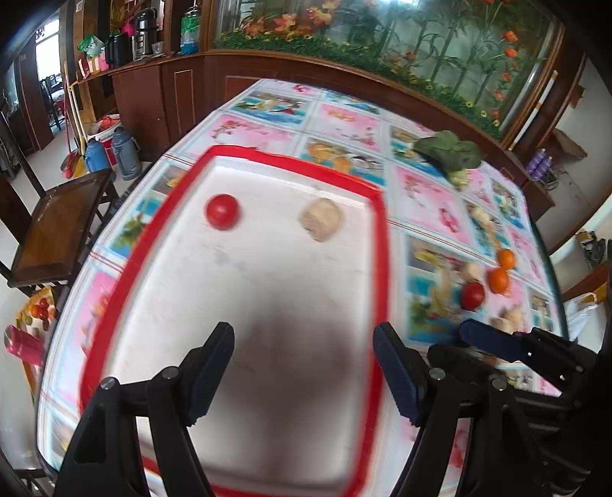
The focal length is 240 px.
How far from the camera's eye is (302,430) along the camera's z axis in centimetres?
13.4

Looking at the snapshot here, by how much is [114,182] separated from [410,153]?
161.6cm

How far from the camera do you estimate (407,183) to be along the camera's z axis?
1.014 ft

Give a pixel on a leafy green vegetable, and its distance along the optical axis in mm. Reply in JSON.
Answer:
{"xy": [450, 155], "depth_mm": 322}

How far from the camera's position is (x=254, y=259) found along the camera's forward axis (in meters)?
0.195

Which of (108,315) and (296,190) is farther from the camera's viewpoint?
(296,190)

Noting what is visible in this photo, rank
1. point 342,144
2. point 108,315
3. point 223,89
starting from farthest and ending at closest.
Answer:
1. point 223,89
2. point 342,144
3. point 108,315

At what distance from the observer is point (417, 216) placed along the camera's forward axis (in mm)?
274

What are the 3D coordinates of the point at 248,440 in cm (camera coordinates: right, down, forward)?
(-3.7, 12.0, 12.3)

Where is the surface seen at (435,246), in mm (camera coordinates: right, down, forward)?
(162, -20, 253)

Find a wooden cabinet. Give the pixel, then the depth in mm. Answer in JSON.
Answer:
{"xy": [153, 99], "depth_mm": 857}

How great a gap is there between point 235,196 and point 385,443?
0.266 m

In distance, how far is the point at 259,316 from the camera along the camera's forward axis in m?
0.172

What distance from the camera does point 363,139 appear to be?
1.155 feet

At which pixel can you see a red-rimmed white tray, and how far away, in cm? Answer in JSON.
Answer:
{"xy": [379, 214], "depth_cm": 22.6}

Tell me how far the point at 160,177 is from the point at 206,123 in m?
0.130

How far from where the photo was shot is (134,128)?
100.1 cm

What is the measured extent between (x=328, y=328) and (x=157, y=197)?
21.0 cm

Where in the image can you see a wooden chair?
(57, 226)

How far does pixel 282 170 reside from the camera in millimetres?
242

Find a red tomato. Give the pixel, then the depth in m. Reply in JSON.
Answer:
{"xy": [222, 210], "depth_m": 0.186}

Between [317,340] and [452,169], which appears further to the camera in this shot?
[452,169]
